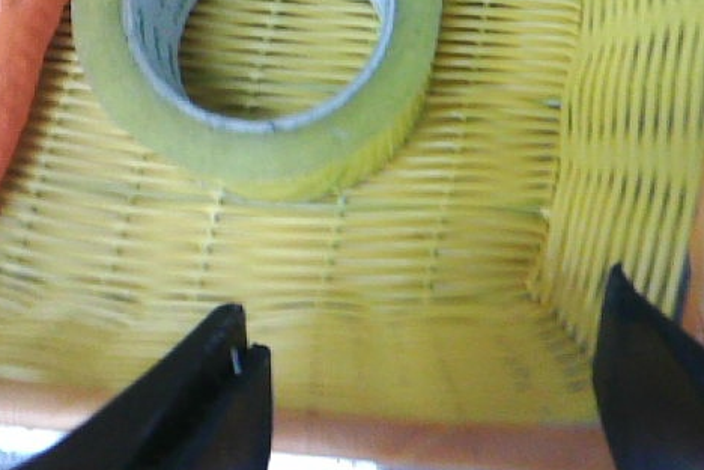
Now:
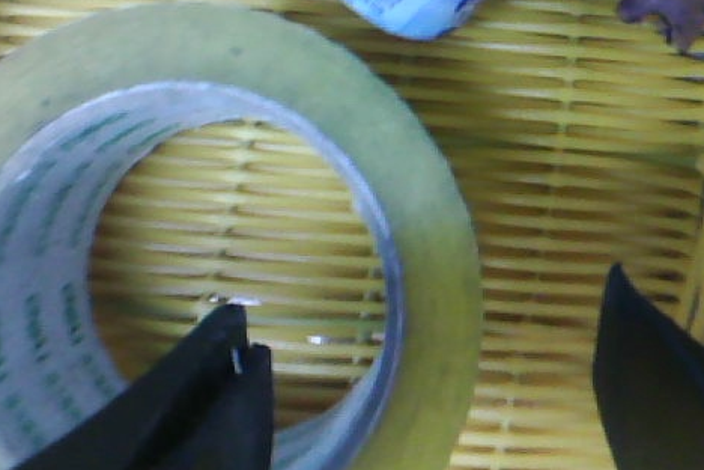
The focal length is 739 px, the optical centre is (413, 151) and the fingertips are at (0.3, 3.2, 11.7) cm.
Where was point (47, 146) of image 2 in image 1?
out of view
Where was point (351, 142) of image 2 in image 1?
out of view
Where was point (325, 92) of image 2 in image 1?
out of view
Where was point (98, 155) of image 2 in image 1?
out of view
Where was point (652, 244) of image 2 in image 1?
[549, 39]
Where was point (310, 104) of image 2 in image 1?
out of view
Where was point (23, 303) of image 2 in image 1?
[153, 27]
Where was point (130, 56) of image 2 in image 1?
out of view
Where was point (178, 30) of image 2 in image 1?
out of view
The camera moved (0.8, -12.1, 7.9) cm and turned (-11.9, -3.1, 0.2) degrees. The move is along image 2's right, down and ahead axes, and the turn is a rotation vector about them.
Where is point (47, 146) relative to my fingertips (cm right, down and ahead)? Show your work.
Match in image 1: out of view, so can't triangulate
Depth by eye ≈ 13.8 cm
Right of the camera = (x - centre x) * depth / focal length = (47 - 413) * 13.8 / 739 = -6.8 cm
Down from the camera = (y - centre y) * depth / focal length = (146 - 151) * 13.8 / 739 = -0.1 cm
From the fingertips = (right, down, depth) - fingertips = (-6.8, -0.1, 13.8) - (0.3, 3.2, 11.7) = (-7.1, -3.3, 2.1) cm
Between the fingers? no
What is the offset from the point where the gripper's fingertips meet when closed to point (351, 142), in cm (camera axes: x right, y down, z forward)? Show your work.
Match in image 1: out of view, so can't triangulate
Depth by eye ≈ 13.6 cm
Right of the camera = (x - centre x) * depth / focal length = (351 - 413) * 13.6 / 739 = -1.1 cm
Down from the camera = (y - centre y) * depth / focal length = (142 - 151) * 13.6 / 739 = -0.2 cm
From the fingertips = (right, down, depth) - fingertips = (-1.1, -0.2, 13.6) - (0.3, 3.2, 11.7) = (-1.4, -3.4, 1.9) cm
Between the fingers? no
